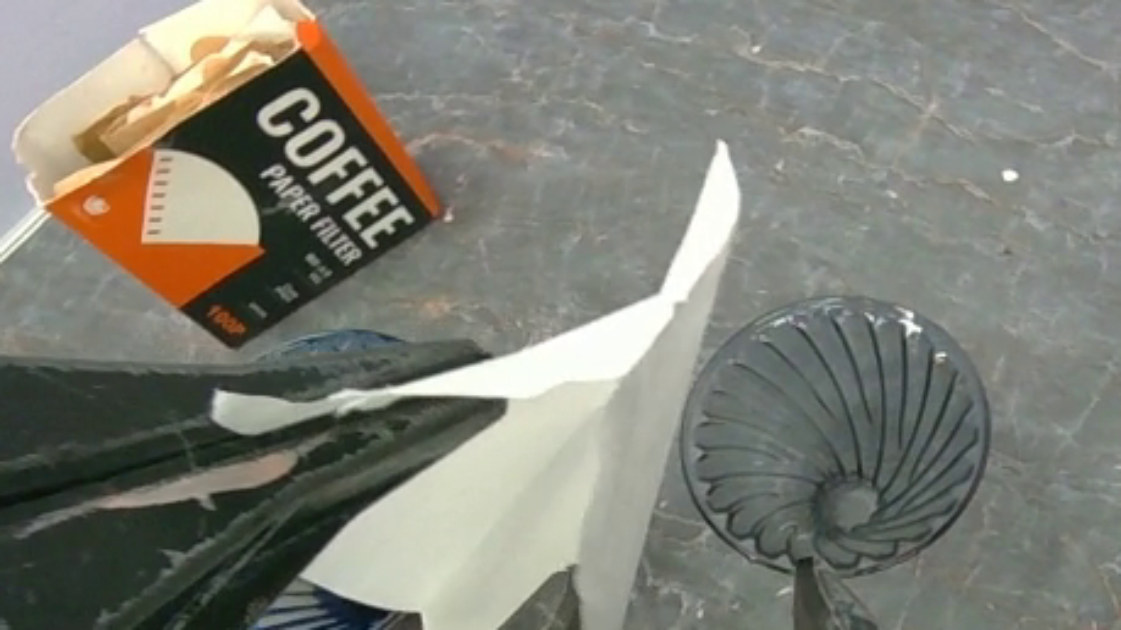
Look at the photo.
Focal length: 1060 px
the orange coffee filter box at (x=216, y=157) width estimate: 14 centimetres
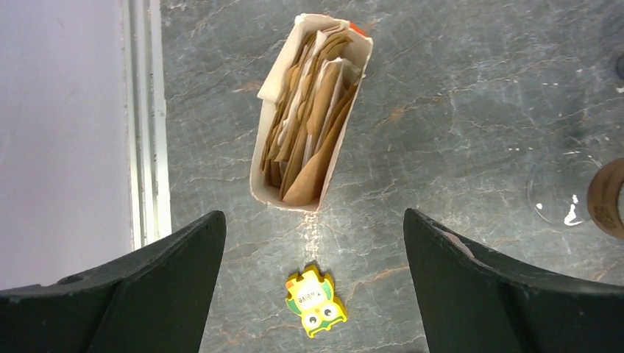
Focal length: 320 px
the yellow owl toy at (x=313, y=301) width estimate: 5 centimetres
